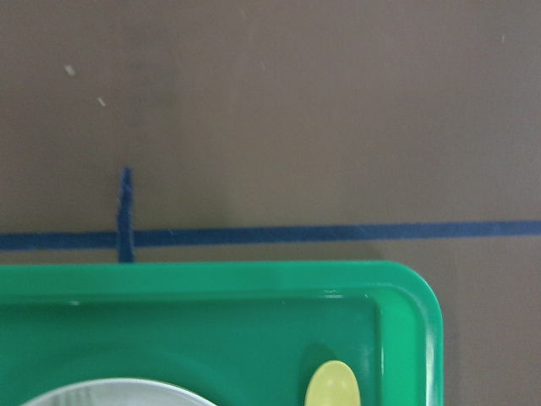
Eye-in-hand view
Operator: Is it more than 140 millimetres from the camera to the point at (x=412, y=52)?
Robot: yep
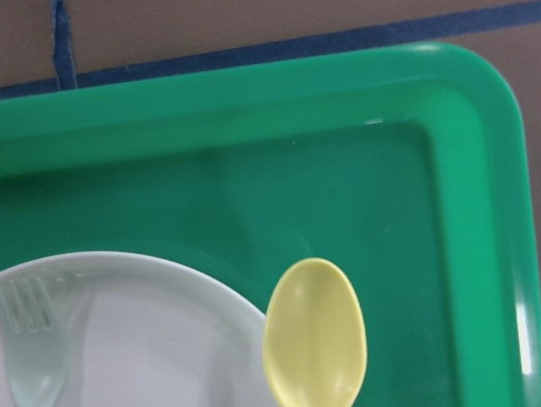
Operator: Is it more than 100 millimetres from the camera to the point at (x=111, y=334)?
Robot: yep
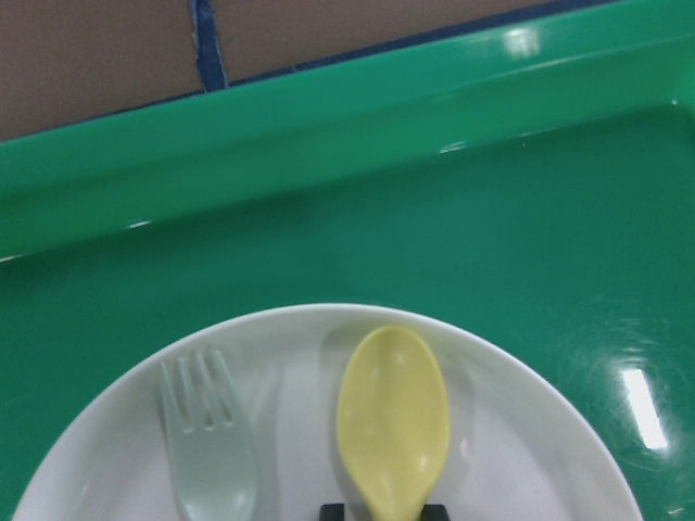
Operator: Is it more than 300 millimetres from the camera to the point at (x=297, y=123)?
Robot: nope
